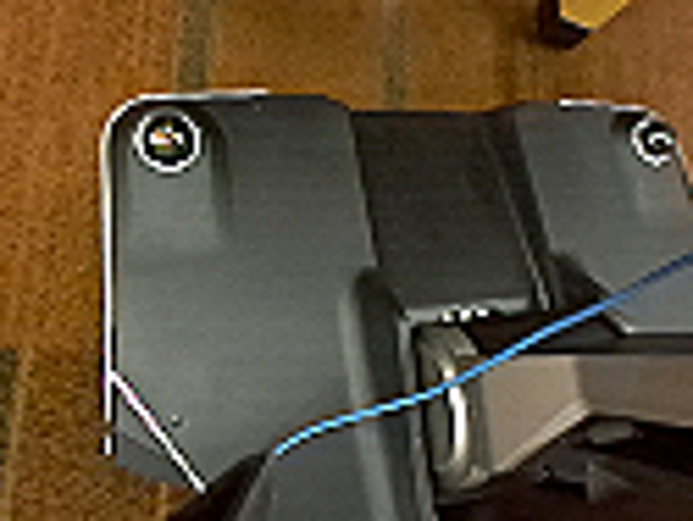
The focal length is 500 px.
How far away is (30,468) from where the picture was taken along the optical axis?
0.62 metres

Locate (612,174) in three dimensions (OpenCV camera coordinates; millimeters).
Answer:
(299, -97, 564)

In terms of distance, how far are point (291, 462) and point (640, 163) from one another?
50.4 cm

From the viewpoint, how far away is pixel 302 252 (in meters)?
0.44

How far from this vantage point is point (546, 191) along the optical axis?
1.743ft

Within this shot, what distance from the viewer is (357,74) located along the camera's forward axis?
2.748 ft

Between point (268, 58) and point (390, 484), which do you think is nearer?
point (390, 484)

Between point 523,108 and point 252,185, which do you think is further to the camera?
point 523,108

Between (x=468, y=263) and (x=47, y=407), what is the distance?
545 mm

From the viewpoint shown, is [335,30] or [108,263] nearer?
[108,263]

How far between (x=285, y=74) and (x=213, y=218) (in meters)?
0.45

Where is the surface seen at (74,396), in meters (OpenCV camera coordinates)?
(-0.345, 0.173, 0.641)

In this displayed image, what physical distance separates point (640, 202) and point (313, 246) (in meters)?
0.38

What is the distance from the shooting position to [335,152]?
475mm

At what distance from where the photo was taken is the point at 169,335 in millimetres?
398

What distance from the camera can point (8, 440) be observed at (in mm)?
616

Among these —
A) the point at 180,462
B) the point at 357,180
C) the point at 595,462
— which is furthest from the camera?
the point at 357,180

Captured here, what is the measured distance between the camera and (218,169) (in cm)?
44.3

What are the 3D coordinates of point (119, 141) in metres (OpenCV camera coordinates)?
(-0.193, -0.102, 0.429)

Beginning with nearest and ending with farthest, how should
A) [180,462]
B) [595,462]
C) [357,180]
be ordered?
[595,462]
[180,462]
[357,180]

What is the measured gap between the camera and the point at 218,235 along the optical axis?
42.9cm

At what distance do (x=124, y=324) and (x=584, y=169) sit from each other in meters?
0.49

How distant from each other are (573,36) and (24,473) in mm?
1098
